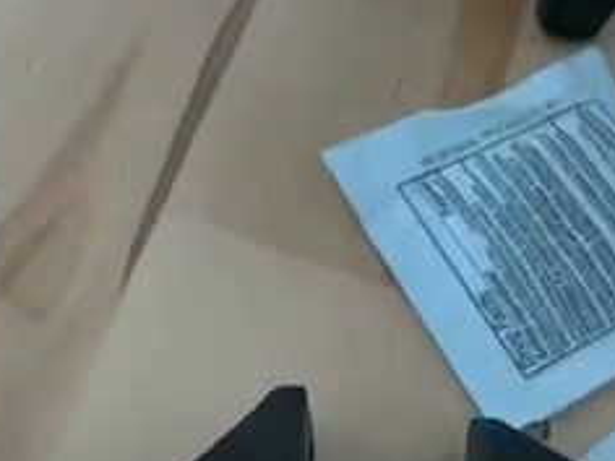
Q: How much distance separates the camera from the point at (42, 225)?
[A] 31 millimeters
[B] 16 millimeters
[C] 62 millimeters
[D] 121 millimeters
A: D
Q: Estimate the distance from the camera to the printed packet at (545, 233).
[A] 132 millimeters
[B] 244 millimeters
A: A
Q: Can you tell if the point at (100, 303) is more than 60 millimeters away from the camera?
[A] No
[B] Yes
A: B
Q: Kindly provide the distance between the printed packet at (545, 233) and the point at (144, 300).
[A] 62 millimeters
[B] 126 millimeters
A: A
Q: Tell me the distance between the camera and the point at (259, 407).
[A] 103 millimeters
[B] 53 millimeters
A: A
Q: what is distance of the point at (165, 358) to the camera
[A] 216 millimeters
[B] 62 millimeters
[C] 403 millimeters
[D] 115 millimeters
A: D
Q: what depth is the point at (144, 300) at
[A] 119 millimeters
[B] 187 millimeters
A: A
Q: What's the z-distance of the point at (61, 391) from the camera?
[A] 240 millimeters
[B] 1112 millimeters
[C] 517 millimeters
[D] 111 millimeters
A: D
